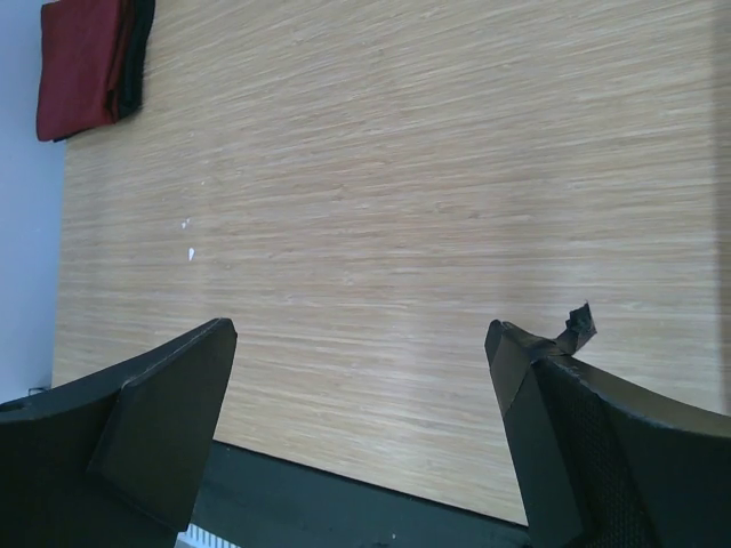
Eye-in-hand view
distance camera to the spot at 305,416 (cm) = 46
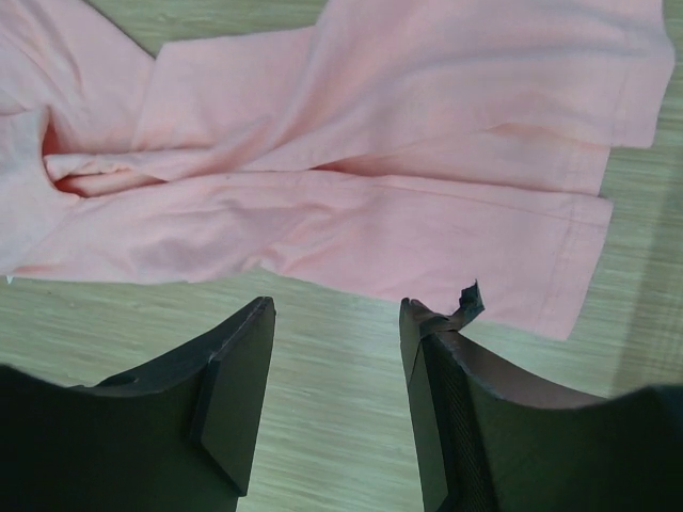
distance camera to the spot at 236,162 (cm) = 33
